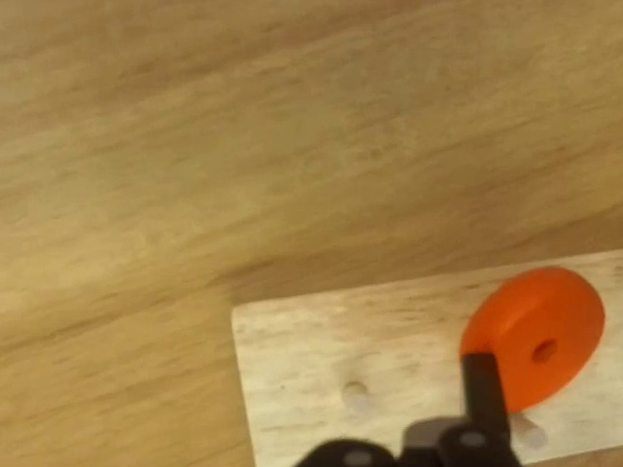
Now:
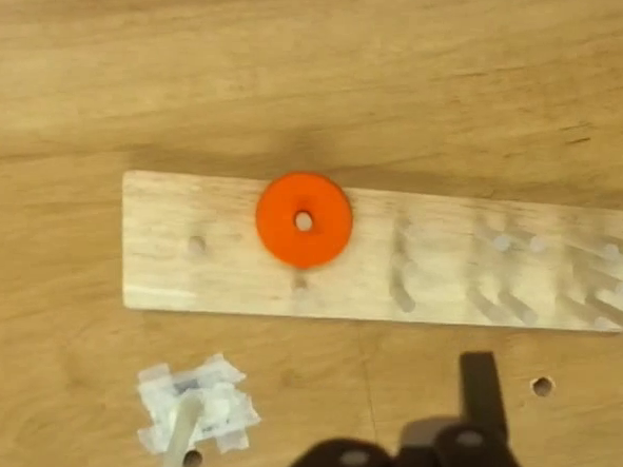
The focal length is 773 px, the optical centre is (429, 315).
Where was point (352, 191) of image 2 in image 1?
[568, 264]
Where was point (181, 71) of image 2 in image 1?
[286, 147]
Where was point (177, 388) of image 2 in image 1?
out of view
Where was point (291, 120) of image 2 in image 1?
[454, 184]
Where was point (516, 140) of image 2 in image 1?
out of view
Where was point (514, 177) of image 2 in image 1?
out of view
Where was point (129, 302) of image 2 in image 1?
out of view
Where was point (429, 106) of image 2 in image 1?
out of view
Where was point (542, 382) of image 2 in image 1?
out of view
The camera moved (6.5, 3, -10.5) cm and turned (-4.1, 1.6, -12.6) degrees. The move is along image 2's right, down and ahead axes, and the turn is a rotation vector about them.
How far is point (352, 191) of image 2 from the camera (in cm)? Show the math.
Same point in image 1: (568, 264)
Lens distortion: small
Corrected for the turn = (568, 264) rotated by (4.1, -1.6, 12.6) degrees = (561, 238)
Parallax in x = 561 - 352 = 209 px
Pixels from centre = 561 - 429 = 132 px
Depth = (focal length * move right - pixels from centre * move ahead) / parallax = (773 * 6.5 - 132 * (-10.5)) / 209 = (5024.5 - (-1386)) / 209 = 6410.5 / 209 = 30.7 cm
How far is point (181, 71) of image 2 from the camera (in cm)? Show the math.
Same point in image 1: (286, 147)
Lens distortion: small
Corrected for the turn = (286, 147) rotated by (4.1, -1.6, 12.6) degrees = (308, 57)
Parallax in x = 308 - 181 = 127 px
Pixels from centre = 308 - 429 = -121 px
Depth = (focal length * move right - pixels from centre * move ahead) / parallax = (773 * 6.5 - (-121) * (-10.5)) / 127 = (5024.5 - 1270.5) / 127 = 3754 / 127 = 29.6 cm
